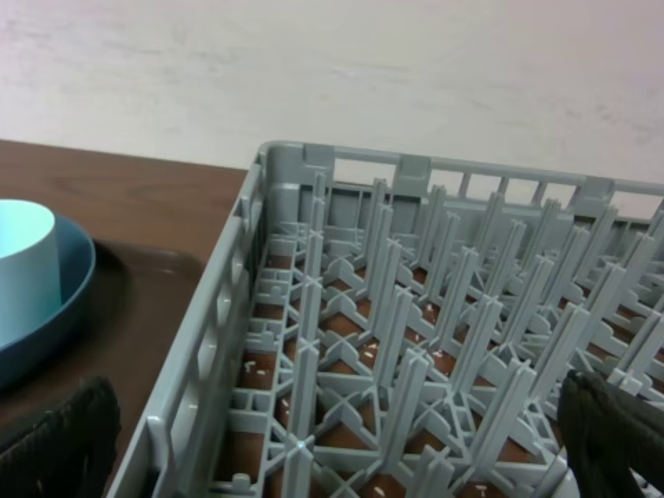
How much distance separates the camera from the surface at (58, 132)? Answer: 60.0 centimetres
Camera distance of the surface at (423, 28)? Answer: 52.0 centimetres
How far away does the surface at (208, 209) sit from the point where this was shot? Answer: 50.8 centimetres
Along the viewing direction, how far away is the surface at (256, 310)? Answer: 35.6 centimetres
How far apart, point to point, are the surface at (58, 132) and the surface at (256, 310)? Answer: 44.6 centimetres
